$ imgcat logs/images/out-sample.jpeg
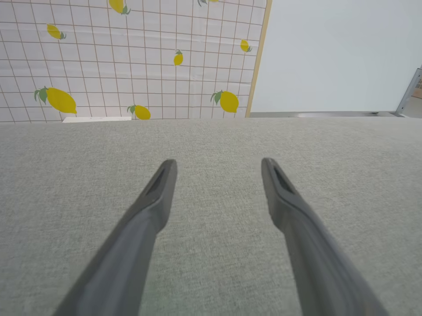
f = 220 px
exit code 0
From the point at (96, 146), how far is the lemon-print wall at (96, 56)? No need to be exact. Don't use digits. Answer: fifty-six centimetres
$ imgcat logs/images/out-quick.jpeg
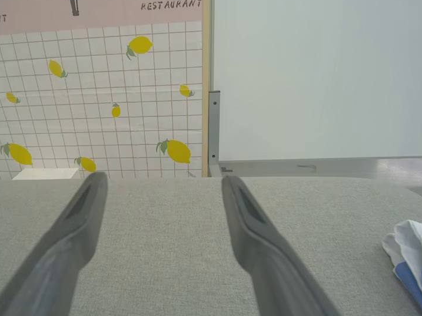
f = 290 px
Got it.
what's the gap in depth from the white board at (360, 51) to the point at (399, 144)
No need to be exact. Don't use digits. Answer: sixteen centimetres
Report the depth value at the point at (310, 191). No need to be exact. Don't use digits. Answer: forty-eight centimetres
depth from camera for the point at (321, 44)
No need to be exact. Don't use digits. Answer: one hundred three centimetres
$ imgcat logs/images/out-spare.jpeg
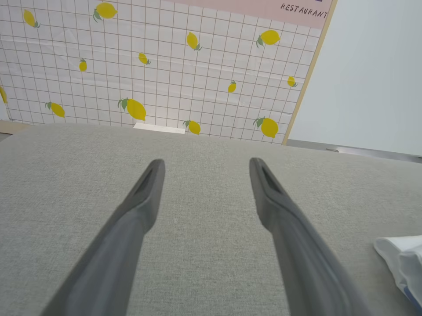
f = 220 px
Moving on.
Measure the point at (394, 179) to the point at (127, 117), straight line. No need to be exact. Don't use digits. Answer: eighty-eight centimetres
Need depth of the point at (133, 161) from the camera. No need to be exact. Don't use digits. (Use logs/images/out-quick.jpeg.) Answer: one hundred centimetres
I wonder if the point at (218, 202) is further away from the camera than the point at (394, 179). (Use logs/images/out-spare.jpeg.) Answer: nope
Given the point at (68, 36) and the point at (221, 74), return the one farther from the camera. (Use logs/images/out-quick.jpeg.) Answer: the point at (221, 74)
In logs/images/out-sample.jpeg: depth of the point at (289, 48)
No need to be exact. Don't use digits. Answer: ninety-two centimetres
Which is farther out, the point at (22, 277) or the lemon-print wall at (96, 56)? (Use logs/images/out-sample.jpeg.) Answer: the lemon-print wall at (96, 56)
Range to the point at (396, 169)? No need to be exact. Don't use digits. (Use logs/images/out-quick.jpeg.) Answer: one hundred twenty-eight centimetres
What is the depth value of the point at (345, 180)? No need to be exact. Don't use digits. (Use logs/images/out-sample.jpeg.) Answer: twenty-one centimetres
